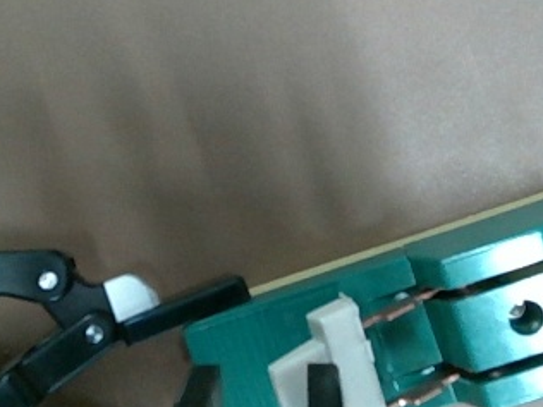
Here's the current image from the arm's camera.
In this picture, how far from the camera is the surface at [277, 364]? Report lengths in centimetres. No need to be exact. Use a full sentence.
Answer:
The z-distance from the camera to the surface at [277, 364] is 17 centimetres.
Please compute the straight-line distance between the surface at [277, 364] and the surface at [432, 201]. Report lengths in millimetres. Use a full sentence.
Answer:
distance from the surface at [277, 364] to the surface at [432, 201] is roughly 75 millimetres
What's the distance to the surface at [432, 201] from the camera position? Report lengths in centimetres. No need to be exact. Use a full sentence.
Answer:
Relative to the camera, the surface at [432, 201] sits at a depth of 21 centimetres.
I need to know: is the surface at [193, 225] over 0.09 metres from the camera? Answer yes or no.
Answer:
Yes.
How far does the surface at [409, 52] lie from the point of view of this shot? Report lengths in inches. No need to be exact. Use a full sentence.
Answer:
The surface at [409, 52] appears at a camera distance of 8 inches.
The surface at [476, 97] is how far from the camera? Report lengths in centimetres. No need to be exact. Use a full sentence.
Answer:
Along the camera's viewing axis, the surface at [476, 97] is 20 centimetres out.
